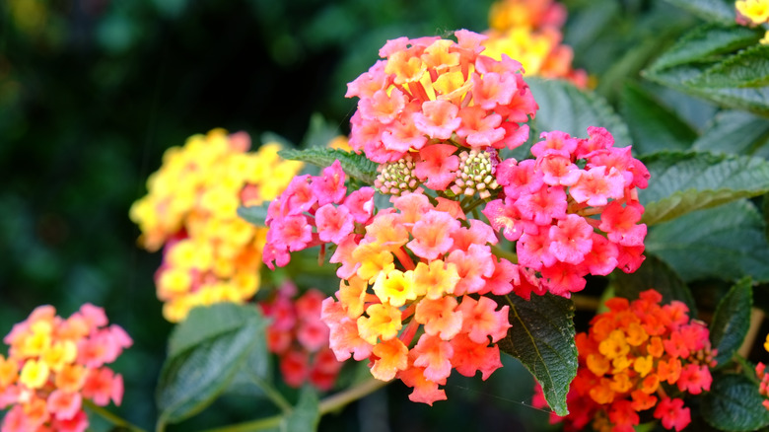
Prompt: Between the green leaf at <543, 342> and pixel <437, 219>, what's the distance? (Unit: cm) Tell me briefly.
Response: The green leaf at <543, 342> and pixel <437, 219> sit about 2.9cm from each other.

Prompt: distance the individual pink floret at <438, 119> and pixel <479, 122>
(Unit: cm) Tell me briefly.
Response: The distance of the individual pink floret at <438, 119> from pixel <479, 122> is about 0.7cm.

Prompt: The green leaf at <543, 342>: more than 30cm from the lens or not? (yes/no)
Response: no

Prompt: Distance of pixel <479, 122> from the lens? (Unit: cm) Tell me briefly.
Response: The depth of pixel <479, 122> is 19.3cm.

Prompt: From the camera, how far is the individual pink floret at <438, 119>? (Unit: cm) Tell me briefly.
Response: From the viewpoint of this photo, the individual pink floret at <438, 119> is 19.2cm away.

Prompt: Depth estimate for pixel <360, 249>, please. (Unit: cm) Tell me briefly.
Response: Measured from the camera, pixel <360, 249> is 18.4cm away.

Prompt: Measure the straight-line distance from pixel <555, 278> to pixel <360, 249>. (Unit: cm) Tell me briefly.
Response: The 3D distance between pixel <555, 278> and pixel <360, 249> comes to 3.3cm.

